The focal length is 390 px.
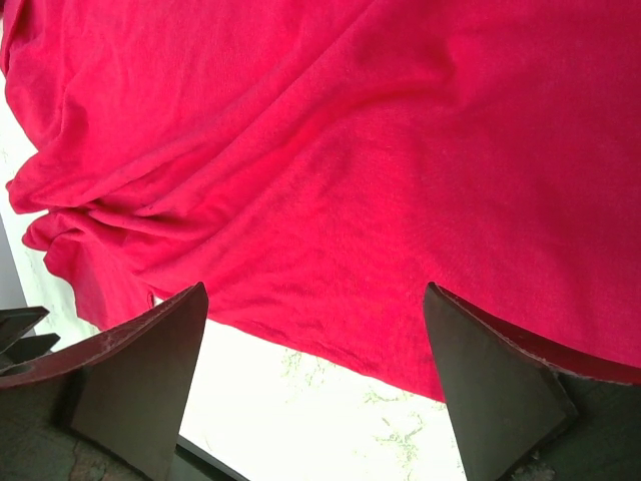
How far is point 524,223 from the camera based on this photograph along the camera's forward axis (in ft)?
0.553

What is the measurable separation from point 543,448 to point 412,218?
13.7 cm

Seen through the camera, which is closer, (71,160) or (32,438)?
(32,438)

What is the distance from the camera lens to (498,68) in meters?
0.159

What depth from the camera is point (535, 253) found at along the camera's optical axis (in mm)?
169

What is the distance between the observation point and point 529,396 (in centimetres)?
7.7

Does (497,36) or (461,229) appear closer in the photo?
(497,36)

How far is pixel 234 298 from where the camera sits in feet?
0.999

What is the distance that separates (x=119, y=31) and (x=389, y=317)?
0.303 metres

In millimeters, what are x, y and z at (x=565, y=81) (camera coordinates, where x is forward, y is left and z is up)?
(147, -94, 61)

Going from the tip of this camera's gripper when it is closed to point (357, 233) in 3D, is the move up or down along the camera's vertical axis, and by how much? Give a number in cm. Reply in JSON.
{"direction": "up", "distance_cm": 2.5}

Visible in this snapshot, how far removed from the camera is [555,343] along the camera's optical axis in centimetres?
9.1

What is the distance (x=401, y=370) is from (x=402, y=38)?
0.564 ft

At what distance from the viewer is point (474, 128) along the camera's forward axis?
171mm

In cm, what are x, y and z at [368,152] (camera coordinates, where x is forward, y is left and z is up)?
(20.3, -2.6, 4.6)

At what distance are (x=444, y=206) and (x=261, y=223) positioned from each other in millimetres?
122

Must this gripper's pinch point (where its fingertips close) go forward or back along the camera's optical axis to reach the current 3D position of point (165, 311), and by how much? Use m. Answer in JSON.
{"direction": "back", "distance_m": 0.034}

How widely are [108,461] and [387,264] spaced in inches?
6.35

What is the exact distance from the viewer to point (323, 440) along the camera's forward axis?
0.951ft

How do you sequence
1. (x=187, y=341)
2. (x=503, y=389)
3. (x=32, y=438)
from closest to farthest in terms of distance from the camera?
(x=32, y=438) → (x=503, y=389) → (x=187, y=341)

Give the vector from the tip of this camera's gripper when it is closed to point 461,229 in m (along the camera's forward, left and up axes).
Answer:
(0.037, -0.070, 0.026)

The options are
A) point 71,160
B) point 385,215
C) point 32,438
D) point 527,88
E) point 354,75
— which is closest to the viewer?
point 32,438

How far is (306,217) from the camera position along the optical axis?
241mm

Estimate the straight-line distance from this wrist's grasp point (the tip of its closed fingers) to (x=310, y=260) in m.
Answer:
0.099

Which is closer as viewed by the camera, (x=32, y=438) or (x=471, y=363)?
(x=32, y=438)

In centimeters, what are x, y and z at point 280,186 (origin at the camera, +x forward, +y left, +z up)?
(23.3, 2.2, 3.2)

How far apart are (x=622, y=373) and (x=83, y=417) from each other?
0.324 ft
